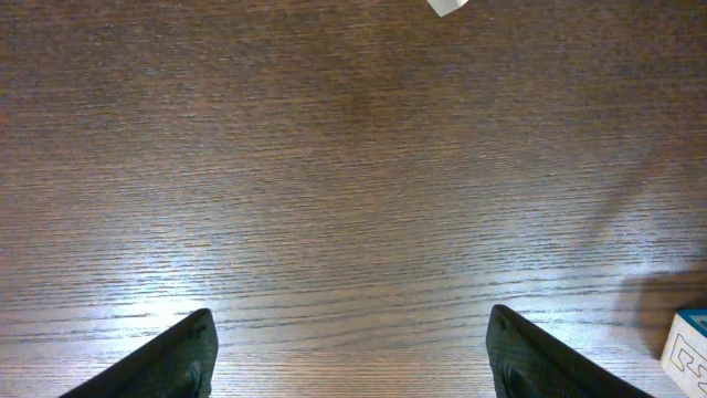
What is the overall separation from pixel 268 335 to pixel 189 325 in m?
0.095

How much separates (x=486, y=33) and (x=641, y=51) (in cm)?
5.3

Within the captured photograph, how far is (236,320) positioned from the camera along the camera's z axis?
6.61 inches

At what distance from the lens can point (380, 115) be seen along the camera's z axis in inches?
5.15

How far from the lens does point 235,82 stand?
12.9 centimetres

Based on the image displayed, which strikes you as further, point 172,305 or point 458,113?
point 172,305

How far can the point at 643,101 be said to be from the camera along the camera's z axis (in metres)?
0.125

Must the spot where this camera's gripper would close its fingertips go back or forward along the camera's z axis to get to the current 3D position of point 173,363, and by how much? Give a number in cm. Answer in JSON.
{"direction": "back", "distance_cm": 2.2}

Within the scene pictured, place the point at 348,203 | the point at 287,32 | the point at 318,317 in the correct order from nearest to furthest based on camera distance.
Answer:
the point at 287,32 < the point at 348,203 < the point at 318,317

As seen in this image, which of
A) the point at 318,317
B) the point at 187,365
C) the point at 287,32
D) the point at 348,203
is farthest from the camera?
the point at 318,317

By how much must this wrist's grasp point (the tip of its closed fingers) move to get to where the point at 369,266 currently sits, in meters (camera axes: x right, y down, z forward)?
(0.007, -0.005, 0.059)

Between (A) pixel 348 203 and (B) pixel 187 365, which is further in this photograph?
(A) pixel 348 203

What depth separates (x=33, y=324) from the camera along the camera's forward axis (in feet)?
0.570

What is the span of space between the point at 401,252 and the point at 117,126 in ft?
0.401

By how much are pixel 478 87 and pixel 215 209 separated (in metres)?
0.112

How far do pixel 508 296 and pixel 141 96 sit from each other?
16.9 cm

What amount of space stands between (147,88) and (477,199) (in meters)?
0.131

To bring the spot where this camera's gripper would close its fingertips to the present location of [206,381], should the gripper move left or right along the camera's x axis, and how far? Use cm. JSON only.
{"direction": "left", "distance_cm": 3.6}

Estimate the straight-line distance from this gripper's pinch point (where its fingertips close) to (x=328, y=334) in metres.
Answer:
0.080

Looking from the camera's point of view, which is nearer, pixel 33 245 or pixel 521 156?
pixel 521 156

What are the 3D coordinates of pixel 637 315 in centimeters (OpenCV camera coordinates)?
(12.6, 5.2, 15.8)

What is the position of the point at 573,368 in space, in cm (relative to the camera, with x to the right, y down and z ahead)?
(3.8, 3.0, 6.2)

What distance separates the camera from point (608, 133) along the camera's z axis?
13.0 centimetres

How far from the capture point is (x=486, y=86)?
126 millimetres

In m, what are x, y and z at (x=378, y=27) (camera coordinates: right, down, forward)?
(0.008, -0.058, 0.120)

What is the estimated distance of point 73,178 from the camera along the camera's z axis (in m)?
0.145

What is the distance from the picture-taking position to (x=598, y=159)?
0.134m
